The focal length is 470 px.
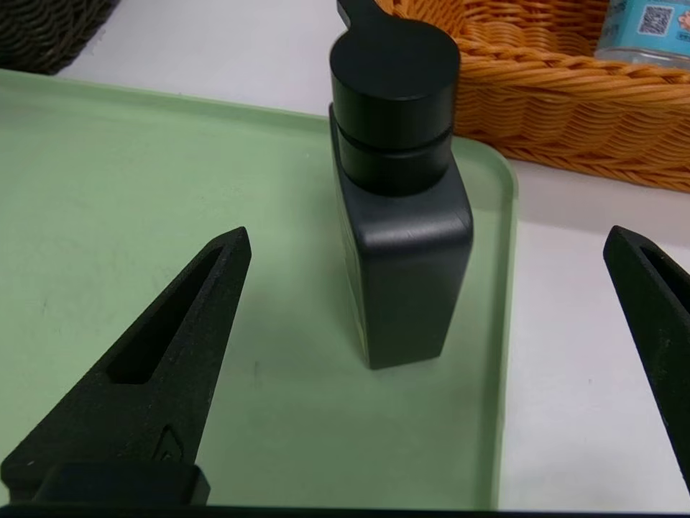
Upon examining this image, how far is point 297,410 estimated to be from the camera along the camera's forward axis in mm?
204

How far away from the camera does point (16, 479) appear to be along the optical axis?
62 millimetres

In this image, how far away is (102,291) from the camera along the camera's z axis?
0.24 meters

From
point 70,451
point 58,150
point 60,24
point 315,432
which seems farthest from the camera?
point 60,24

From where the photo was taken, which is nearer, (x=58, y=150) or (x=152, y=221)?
(x=152, y=221)

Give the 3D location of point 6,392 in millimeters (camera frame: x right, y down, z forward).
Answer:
(-149, 59, 218)

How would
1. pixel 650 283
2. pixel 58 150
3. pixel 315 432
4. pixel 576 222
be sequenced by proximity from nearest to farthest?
pixel 650 283 → pixel 315 432 → pixel 576 222 → pixel 58 150

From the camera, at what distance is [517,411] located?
19.8 cm

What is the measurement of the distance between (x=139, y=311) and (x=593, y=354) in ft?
0.72

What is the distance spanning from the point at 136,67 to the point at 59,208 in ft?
0.42

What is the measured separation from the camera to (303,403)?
0.20 meters

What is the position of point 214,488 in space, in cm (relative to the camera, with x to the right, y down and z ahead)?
(-5.2, 9.1, 19.0)

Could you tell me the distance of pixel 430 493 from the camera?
182mm

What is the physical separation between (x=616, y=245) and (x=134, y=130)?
288mm

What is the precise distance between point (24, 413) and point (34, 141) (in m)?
0.17

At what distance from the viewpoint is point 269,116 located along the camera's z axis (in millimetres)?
295

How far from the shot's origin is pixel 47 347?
0.749 ft

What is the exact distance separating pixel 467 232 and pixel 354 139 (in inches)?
1.61

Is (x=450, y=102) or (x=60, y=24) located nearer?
(x=450, y=102)

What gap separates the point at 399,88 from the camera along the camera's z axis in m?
0.11

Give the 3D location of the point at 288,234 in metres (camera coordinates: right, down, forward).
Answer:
(-0.030, -0.013, 0.255)

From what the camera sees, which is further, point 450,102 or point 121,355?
point 450,102

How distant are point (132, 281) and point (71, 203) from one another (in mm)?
69
